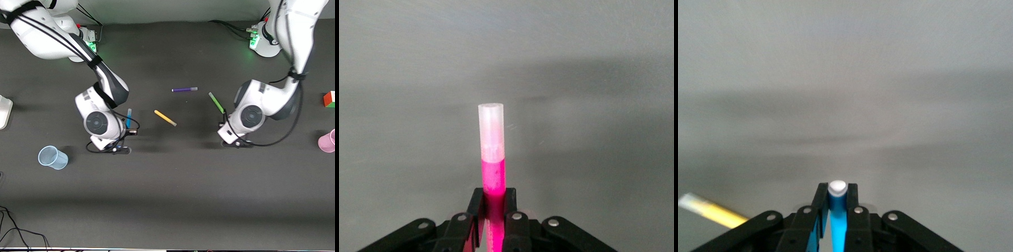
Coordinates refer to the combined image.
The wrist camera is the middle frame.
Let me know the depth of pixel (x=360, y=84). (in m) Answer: 0.20 m
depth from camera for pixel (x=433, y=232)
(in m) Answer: 0.11 m
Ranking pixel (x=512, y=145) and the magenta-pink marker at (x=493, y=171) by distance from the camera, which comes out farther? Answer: Pixel (x=512, y=145)
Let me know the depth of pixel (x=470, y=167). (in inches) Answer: 9 in
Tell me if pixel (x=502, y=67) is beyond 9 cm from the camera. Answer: Yep
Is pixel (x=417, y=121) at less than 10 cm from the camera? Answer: Nope
